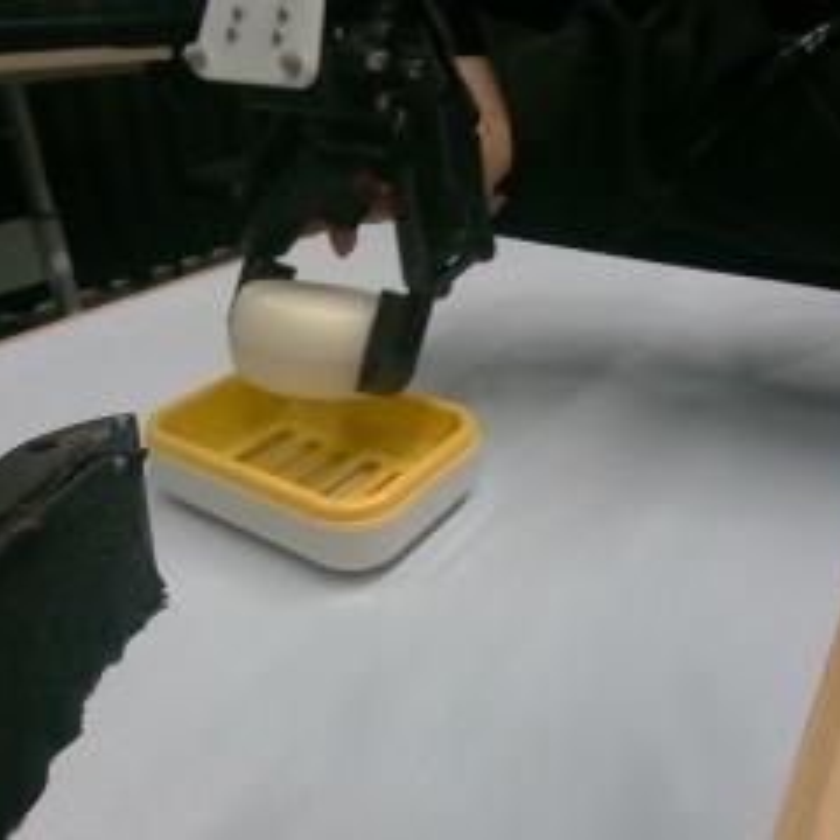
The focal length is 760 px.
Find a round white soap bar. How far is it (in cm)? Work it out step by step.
Location: (299, 323)
Opposite edges: (228, 326), (366, 349)
Size in pixels = sqrt((366 - 228)^2 + (349 - 326)^2) = 140 px
Actual size: about 5.5 cm
Depth = focal length * actual size / size in pixels = 760 * 5.5 / 140 = 29.9 cm
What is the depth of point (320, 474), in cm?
33.9
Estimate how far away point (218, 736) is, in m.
0.230
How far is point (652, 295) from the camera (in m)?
0.558
